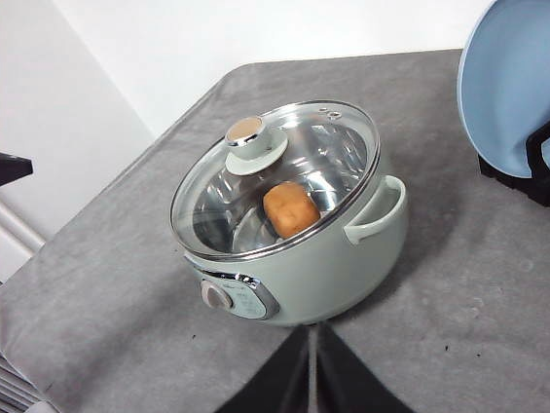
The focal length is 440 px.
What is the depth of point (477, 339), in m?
0.402
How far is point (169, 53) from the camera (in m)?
1.225
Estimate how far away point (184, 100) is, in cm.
135.8
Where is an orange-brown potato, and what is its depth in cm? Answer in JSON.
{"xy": [290, 209], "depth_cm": 47.9}
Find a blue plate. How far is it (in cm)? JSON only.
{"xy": [534, 54], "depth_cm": 46.8}
